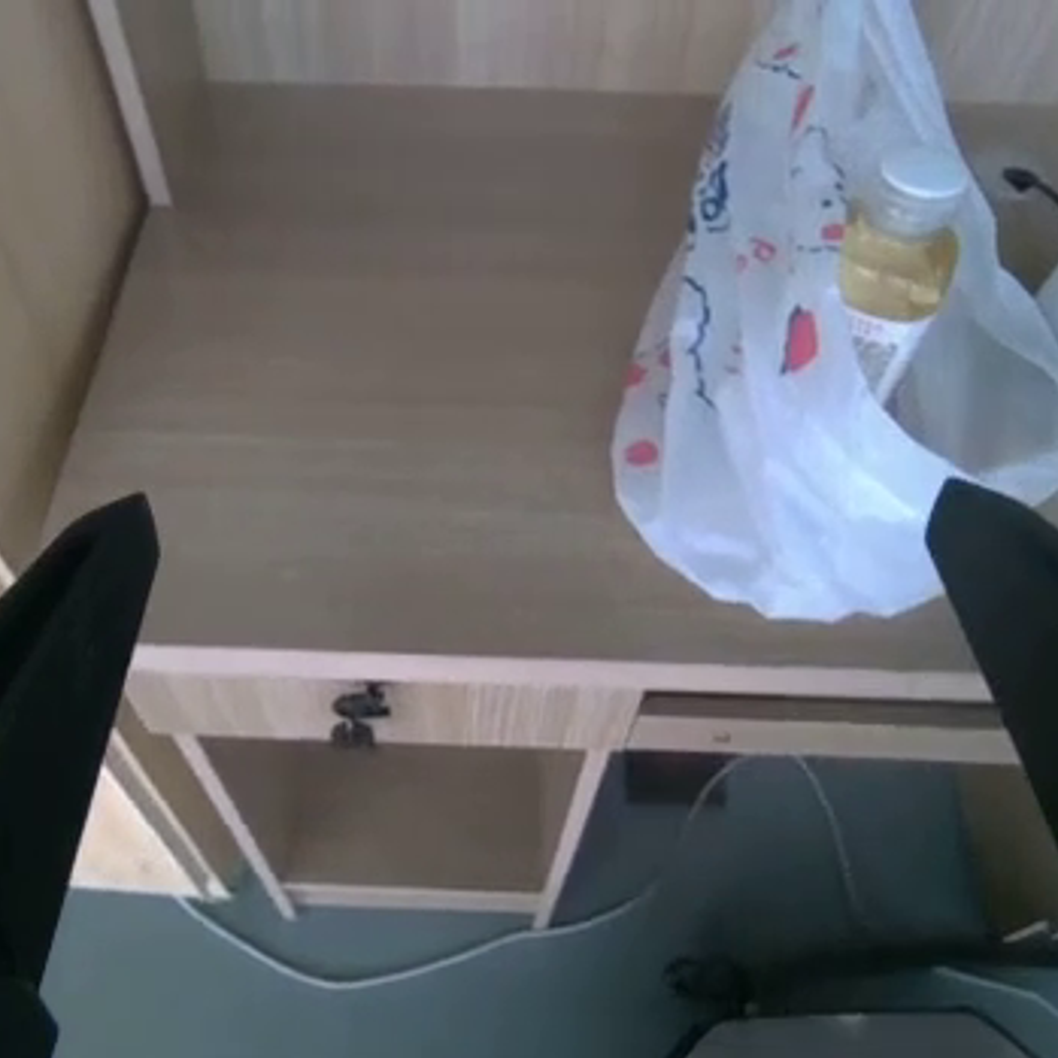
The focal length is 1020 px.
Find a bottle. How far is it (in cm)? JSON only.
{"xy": [901, 241], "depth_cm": 40.1}
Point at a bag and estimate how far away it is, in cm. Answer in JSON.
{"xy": [780, 483], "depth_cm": 42.5}
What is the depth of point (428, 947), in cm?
105.5
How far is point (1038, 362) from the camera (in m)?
0.51
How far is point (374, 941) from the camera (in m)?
1.06
